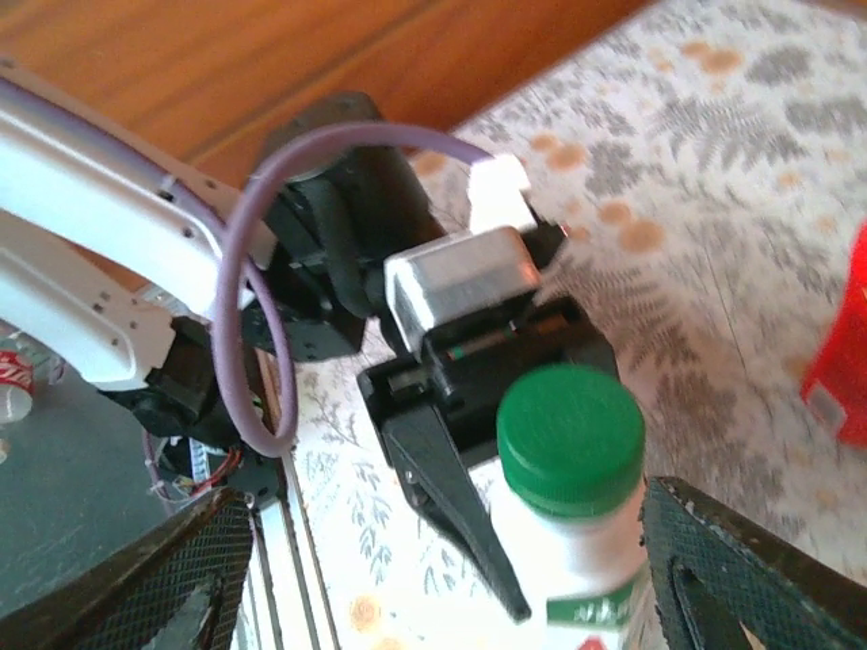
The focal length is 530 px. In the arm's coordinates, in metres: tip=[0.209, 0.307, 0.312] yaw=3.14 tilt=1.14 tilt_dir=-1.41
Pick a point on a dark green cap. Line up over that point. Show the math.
Dark green cap: at (569, 434)
Where the gripper would land: (545, 593)
Offset right in the image ≈ 0.020 m
Offset up in the image ≈ 0.029 m
Image right, in the arm's axes = (cos(yaw), sin(yaw)) = (cos(3.14), sin(3.14)) = (-1.000, 0.002)
Image up, in the arm's axes = (-sin(yaw), cos(yaw)) = (-0.002, -1.000)
Move = offset right × image right + offset up × image up = 0.020 × (-1.000, 0.002) + 0.029 × (-0.002, -1.000) = (-0.020, -0.029) m
New position = tip + move = (0.209, 0.307) + (-0.020, -0.029) = (0.189, 0.278) m
Length of the move = √((-0.020)² + (-0.029)²) = 0.035 m
Already lined up (within 0.02 m)? 0.035 ≥ 0.02, so no
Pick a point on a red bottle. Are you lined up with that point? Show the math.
Red bottle: at (840, 359)
Where the gripper would land: (545, 593)
Offset right in the image ≈ 0.158 m
Offset up in the image ≈ 0.129 m
Image right, in the arm's axes = (cos(yaw), sin(yaw)) = (cos(3.14), sin(3.14)) = (-1.000, 0.002)
Image up, in the arm's axes = (-sin(yaw), cos(yaw)) = (-0.002, -1.000)
Move = offset right × image right + offset up × image up = 0.158 × (-1.000, 0.002) + 0.129 × (-0.002, -1.000) = (-0.158, -0.129) m
New position = tip + move = (0.209, 0.307) + (-0.158, -0.129) = (0.051, 0.178) m
Length of the move = √((-0.158)² + (-0.129)²) = 0.204 m
Lined up (within 0.02 m)? 0.204 ≥ 0.02, so no
